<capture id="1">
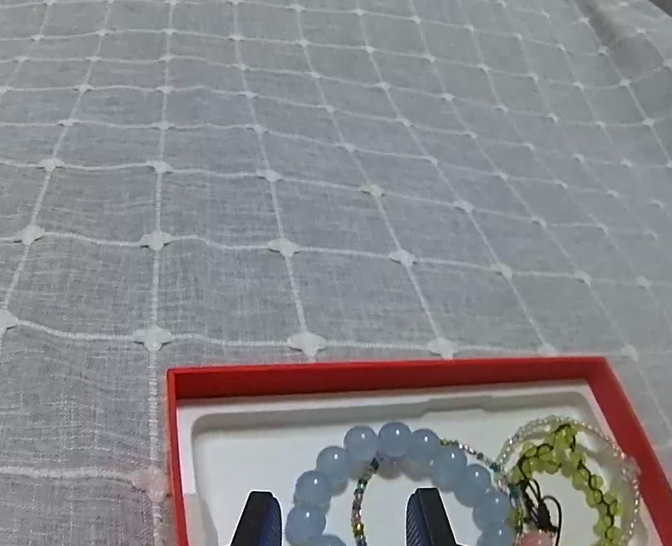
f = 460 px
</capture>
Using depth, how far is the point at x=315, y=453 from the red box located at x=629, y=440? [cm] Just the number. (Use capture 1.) 13.2
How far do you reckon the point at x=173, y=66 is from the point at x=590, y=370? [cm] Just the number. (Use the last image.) 44.0
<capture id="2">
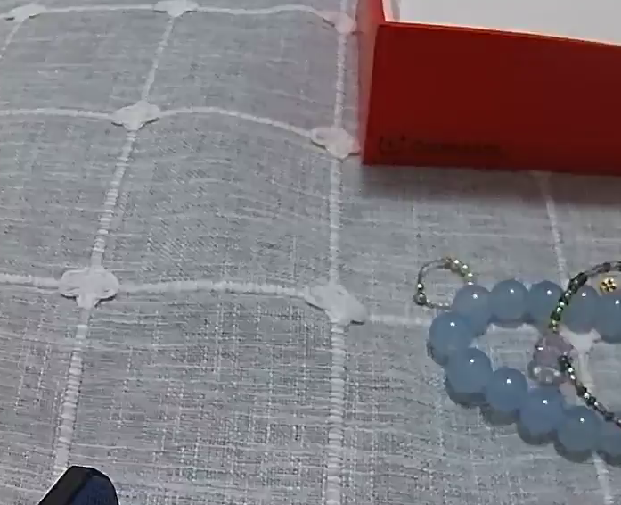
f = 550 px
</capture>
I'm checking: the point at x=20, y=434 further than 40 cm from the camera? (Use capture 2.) no
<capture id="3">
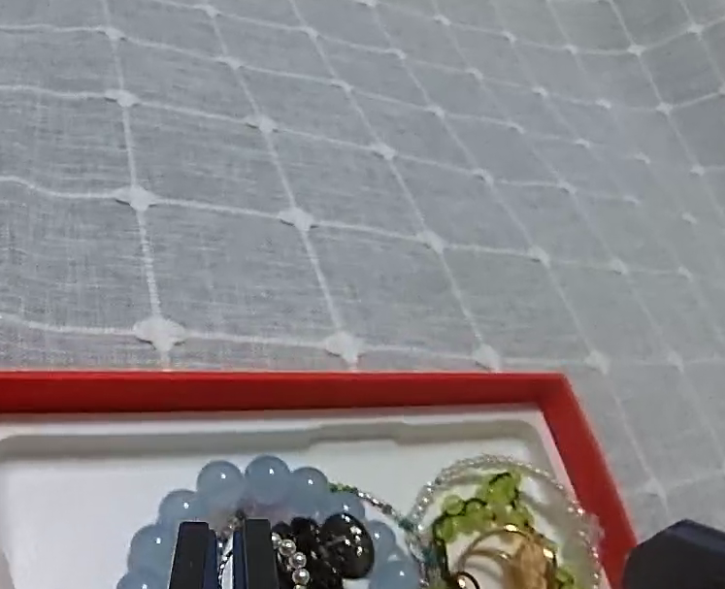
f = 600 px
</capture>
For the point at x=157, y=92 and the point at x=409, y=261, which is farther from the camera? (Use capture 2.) point at x=157, y=92
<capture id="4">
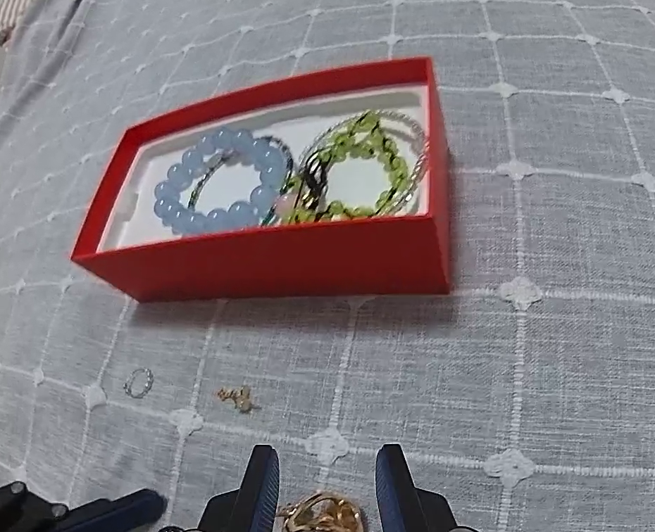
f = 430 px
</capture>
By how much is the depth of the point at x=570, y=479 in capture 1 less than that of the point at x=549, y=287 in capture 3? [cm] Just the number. 18.5
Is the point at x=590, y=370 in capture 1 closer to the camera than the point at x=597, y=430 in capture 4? no
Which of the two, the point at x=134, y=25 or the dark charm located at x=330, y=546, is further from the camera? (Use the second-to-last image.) point at x=134, y=25
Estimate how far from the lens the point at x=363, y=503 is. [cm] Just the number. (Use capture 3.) 17.8
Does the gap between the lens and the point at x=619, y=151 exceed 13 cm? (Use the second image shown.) yes
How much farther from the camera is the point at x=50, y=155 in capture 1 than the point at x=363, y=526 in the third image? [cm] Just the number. 16.1
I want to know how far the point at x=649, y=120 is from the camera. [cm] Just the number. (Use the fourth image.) 19.1
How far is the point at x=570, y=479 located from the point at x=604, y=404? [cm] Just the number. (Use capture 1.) 4.2
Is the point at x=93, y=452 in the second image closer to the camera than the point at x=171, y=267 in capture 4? yes
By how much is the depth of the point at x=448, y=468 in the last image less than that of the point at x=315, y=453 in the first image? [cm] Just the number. 3.0
